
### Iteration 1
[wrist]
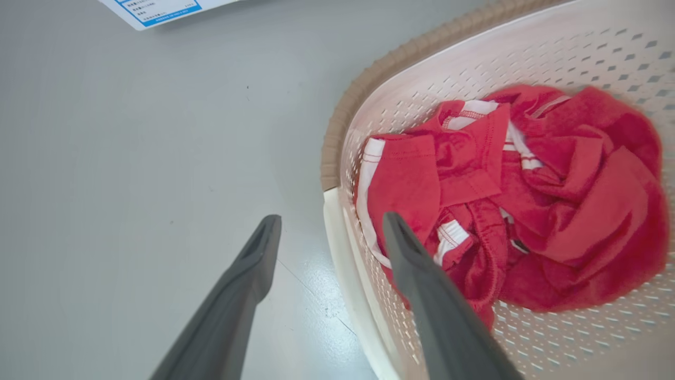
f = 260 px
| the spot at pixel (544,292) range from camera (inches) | 6.8 |

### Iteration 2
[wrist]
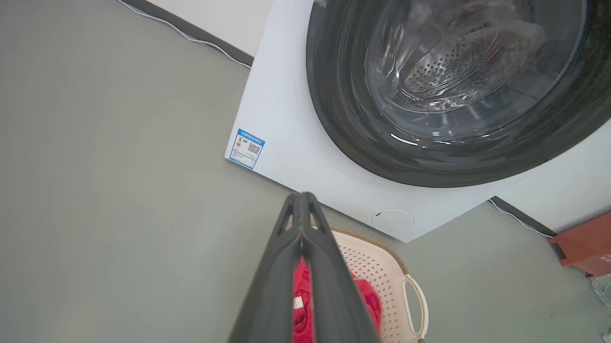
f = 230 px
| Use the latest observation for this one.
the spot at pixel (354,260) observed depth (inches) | 18.3 |
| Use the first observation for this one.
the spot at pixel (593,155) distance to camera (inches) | 6.2 |
